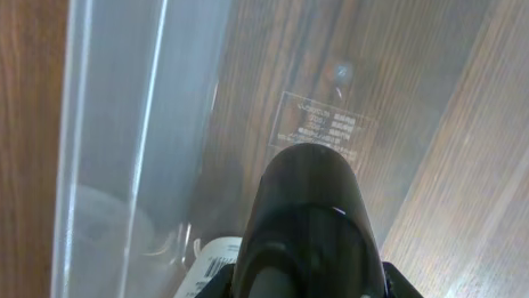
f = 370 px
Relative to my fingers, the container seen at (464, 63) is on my right.
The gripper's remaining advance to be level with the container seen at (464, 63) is 10.6 cm.
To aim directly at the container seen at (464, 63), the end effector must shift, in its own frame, up.
